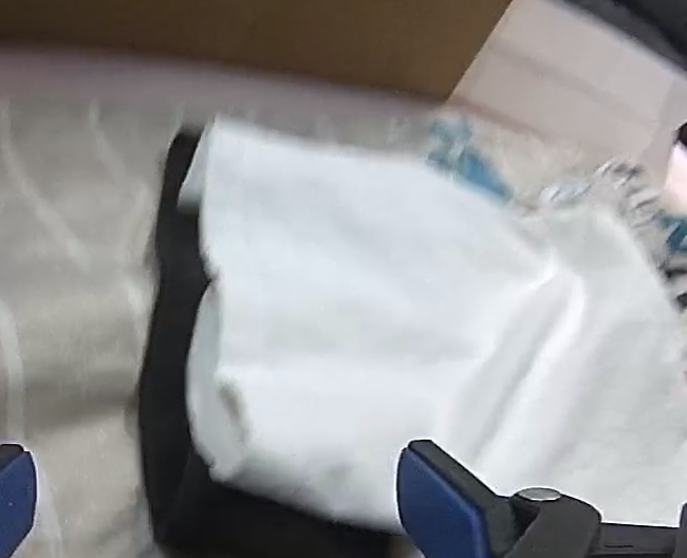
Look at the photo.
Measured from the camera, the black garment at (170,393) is 23.1 cm away.
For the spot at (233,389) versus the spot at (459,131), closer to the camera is the spot at (233,389).
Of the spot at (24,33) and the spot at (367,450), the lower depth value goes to the spot at (367,450).
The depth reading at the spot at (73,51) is 38.9 cm.
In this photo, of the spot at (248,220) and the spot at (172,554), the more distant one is the spot at (248,220).
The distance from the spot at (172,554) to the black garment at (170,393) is 5.0 cm.
